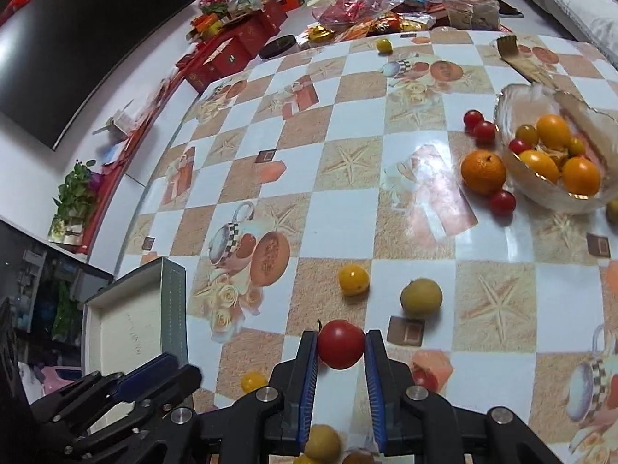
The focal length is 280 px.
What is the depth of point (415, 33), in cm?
31.8
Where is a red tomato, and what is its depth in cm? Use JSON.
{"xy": [342, 345], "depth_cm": 11.2}
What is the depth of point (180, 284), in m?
0.268
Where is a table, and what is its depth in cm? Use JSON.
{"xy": [347, 174], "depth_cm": 25.4}
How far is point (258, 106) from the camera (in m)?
0.356
